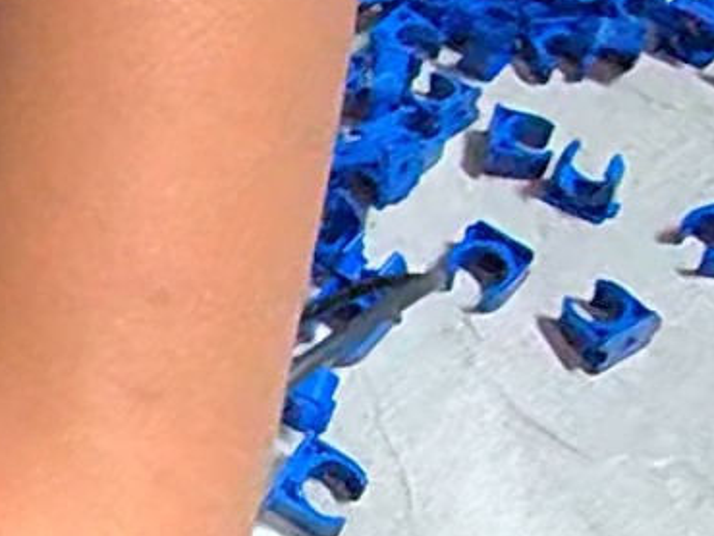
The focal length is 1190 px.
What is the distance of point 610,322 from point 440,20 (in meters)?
0.181

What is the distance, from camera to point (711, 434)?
0.435 m

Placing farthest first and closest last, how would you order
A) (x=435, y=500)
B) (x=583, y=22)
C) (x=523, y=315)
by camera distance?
(x=583, y=22) → (x=523, y=315) → (x=435, y=500)

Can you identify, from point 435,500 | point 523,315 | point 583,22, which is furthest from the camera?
point 583,22

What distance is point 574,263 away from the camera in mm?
469

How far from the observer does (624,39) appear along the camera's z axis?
550mm

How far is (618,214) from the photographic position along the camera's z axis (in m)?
0.493

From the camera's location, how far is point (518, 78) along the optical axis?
1.764 feet

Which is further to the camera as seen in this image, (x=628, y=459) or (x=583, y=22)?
(x=583, y=22)

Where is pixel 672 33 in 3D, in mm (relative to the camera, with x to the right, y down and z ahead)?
(143, -107, 553)

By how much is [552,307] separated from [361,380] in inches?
3.11

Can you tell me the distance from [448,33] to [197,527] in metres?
0.424

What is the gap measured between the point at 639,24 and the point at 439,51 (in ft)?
0.298

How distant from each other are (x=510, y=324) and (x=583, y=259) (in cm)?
4.1

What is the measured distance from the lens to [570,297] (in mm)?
454

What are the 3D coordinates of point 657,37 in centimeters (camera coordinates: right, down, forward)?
(13.6, -10.6, 55.6)

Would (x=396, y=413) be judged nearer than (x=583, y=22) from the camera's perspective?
Yes

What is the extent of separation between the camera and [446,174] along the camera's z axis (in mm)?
508

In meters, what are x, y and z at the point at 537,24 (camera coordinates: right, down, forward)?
(0.080, -0.110, 0.539)

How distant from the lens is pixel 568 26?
54.1 centimetres

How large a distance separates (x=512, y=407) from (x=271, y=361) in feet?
0.918

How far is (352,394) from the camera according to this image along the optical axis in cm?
42.9

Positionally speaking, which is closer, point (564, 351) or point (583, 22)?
point (564, 351)
